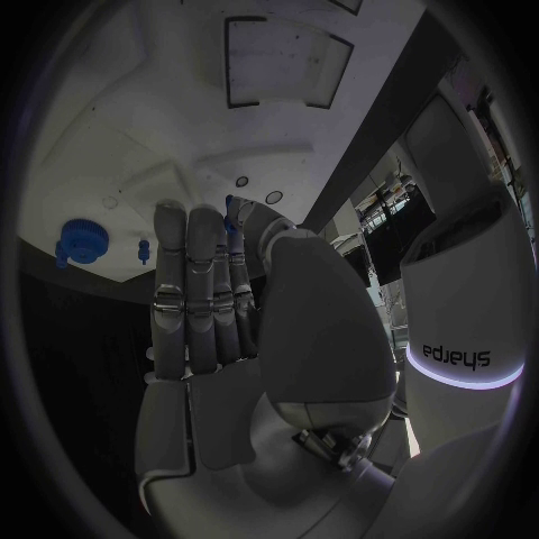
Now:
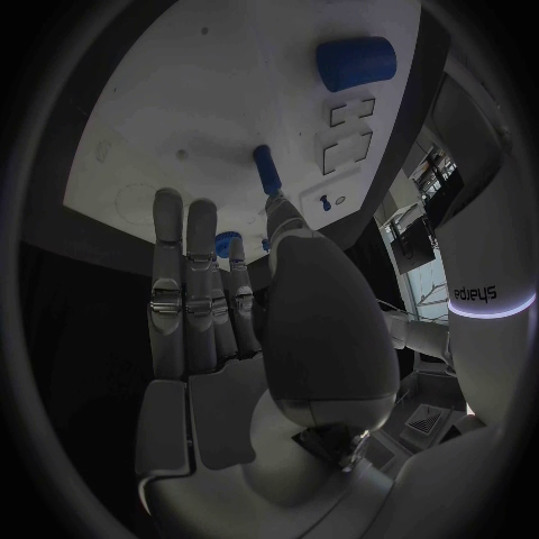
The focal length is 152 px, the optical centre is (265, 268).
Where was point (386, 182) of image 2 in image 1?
[343, 193]
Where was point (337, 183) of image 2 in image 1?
[269, 159]
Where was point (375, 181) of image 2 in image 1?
[330, 184]
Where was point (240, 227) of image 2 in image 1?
[98, 214]
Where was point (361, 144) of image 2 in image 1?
[326, 66]
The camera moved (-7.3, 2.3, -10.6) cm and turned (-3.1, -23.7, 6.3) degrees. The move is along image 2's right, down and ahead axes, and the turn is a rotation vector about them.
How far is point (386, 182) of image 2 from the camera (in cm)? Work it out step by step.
Match in image 1: (343, 193)
Lens distortion: too large to triangulate
Depth by eye: about 25.9 cm
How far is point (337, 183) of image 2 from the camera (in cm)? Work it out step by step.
Match in image 1: (269, 159)
Lens distortion: too large to triangulate
Depth by eye: about 21.4 cm
